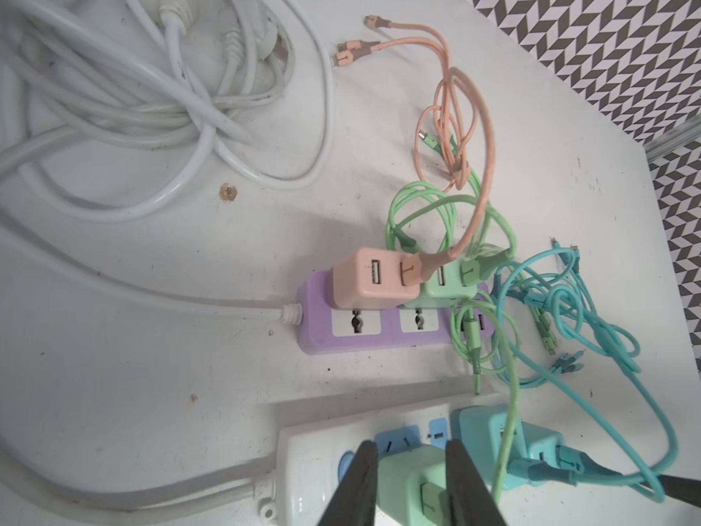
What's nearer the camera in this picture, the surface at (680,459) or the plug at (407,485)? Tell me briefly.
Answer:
the plug at (407,485)
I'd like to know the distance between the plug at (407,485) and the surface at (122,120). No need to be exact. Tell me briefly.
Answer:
Roughly 24 cm.
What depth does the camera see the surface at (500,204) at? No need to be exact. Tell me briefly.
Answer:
Approximately 34 cm.
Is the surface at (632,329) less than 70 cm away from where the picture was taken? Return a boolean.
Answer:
True
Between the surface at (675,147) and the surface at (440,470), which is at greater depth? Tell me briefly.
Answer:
The surface at (675,147), by depth.
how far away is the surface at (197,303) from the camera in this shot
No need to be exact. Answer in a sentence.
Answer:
It's 19 cm away.
